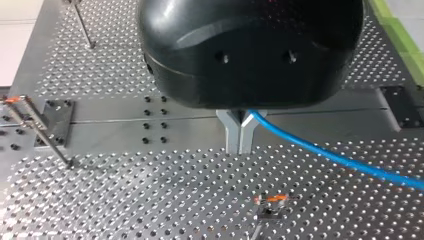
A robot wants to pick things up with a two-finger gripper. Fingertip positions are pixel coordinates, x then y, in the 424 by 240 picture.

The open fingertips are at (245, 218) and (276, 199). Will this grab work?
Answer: No

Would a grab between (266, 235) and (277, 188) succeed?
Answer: Yes

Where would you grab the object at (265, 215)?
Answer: [[247, 223], [289, 187]]

